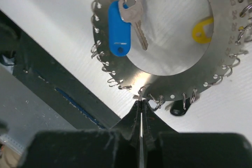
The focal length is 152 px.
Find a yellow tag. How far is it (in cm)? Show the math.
Position in the image: (202, 29)
Edge pixels: (200, 43), (203, 20)
Size in the image = sqrt((203 - 200)^2 + (43 - 20)^2) = 23 px
Actual size: about 2.2 cm
Distance from the camera = focal length * actual size / size in the image = 152 * 2.2 / 23 = 14.5 cm
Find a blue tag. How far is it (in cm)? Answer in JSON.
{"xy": [118, 31], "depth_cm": 13.3}
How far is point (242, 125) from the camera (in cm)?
19.2
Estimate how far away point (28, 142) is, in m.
0.478
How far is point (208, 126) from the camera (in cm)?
21.0
